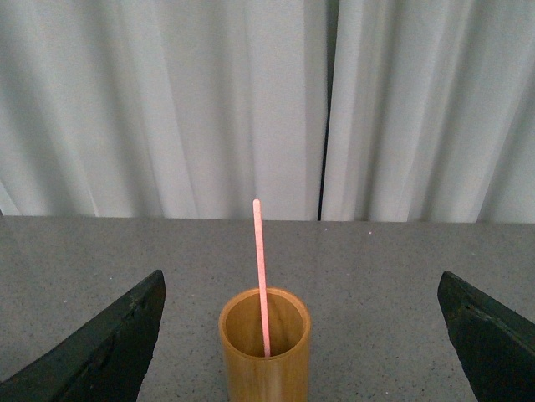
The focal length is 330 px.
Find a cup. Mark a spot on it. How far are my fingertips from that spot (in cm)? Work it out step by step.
Where the fingertips would meet: pixel (294, 280), depth ≈ 10.0 cm
Cup: pixel (276, 378), depth ≈ 26.2 cm
Forward = object depth − fingertip depth = 26.2 − 10.0 = 16.2 cm
Right of the fingertips ≈ -0.1 cm
Down from the fingertips ≈ 11.5 cm
Total distance = √(forward² + right² + down²) = √(16.2² + (-0.1)² + 11.5²) = 19.9 cm
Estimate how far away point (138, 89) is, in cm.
57.7
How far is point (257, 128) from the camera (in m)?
0.577
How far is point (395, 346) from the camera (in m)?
0.409
